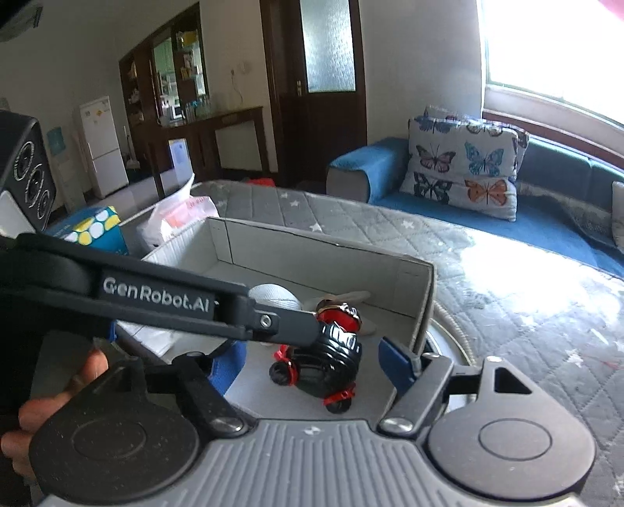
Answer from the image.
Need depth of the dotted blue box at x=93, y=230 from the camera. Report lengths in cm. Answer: About 35.8 centimeters from the camera.
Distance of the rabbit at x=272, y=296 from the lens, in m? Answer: Approximately 0.255 meters.
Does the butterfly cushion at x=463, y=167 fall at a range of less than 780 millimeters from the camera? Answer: No
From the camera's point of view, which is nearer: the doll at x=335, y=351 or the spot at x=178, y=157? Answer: The doll at x=335, y=351.
